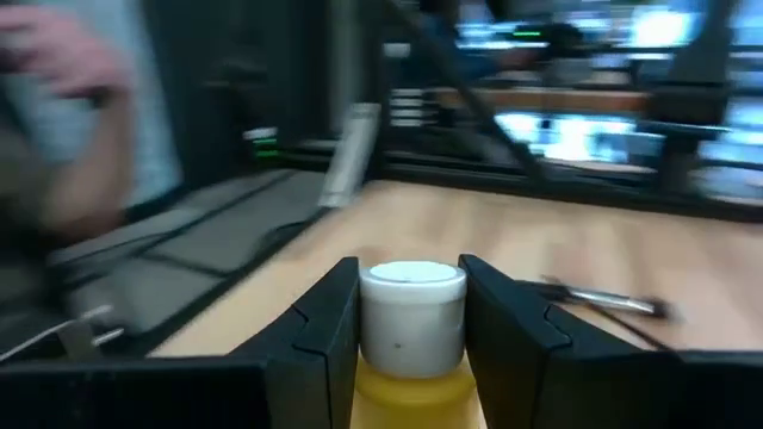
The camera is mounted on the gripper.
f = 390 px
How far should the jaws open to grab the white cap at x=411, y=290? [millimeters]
Around 23mm
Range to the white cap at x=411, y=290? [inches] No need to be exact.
Around 3in
